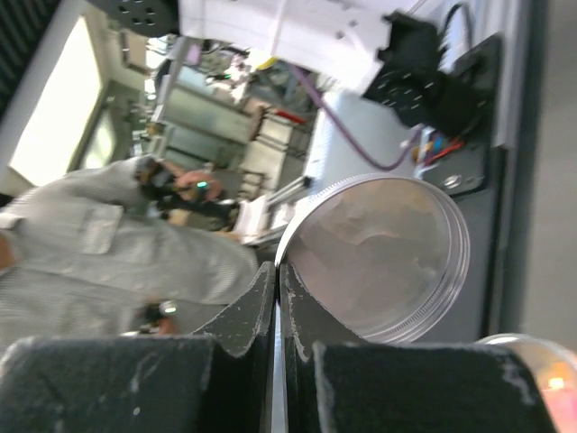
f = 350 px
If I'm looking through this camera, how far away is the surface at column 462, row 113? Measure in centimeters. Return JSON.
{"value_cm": 38.5}
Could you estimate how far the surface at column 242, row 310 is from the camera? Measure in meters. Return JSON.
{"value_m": 0.091}
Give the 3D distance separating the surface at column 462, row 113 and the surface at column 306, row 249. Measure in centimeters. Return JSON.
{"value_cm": 32.3}
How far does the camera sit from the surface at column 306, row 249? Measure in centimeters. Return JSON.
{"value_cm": 15.3}
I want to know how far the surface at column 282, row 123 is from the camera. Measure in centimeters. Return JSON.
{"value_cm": 399.7}
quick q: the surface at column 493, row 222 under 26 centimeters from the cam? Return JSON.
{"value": false}
